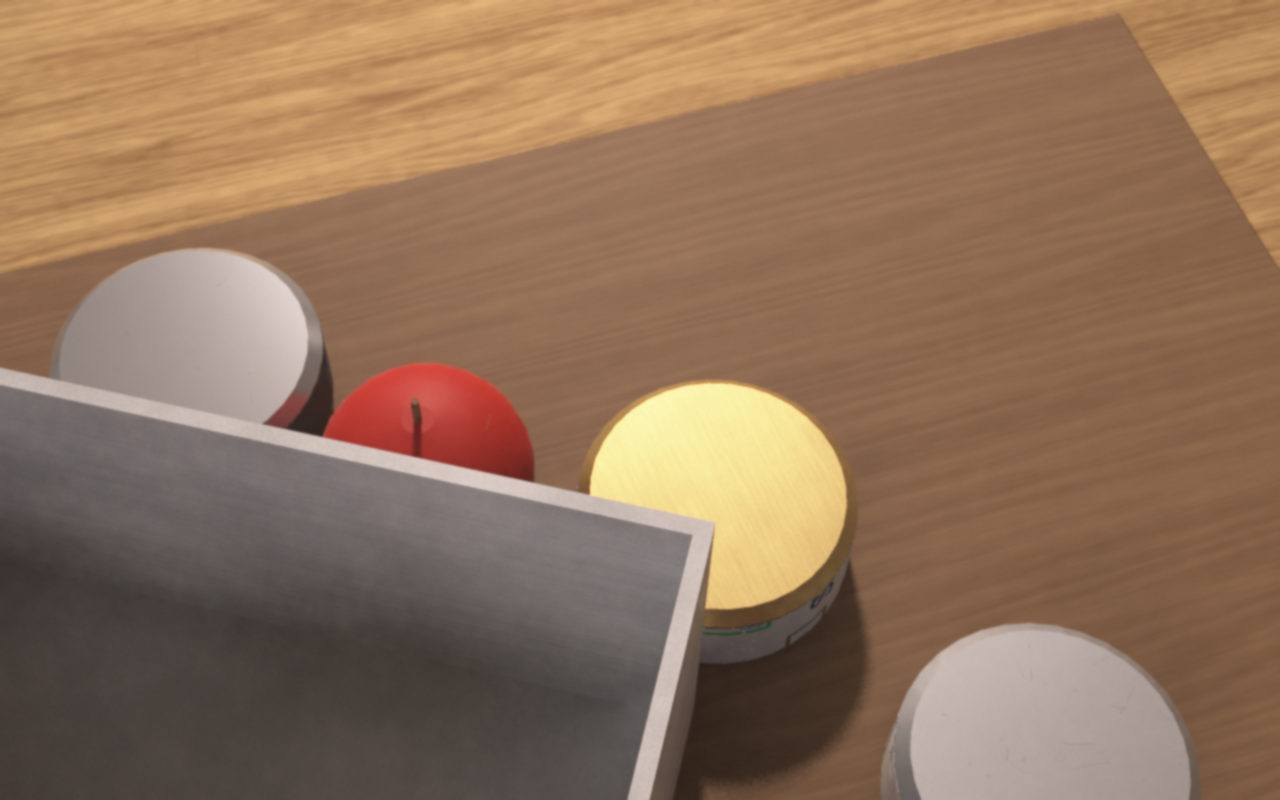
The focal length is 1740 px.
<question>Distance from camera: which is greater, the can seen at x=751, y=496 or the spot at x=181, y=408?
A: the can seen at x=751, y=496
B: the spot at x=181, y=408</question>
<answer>A</answer>
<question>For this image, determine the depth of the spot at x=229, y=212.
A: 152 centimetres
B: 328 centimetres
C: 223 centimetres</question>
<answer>A</answer>
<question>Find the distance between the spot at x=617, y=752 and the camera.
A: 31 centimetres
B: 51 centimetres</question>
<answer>B</answer>
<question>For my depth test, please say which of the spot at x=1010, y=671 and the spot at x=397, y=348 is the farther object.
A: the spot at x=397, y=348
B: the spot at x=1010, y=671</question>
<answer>A</answer>
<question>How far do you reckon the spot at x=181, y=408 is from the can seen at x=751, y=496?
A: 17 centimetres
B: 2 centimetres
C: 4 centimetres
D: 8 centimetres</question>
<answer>A</answer>
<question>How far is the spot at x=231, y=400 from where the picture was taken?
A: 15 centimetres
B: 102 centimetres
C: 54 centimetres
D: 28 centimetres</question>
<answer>C</answer>
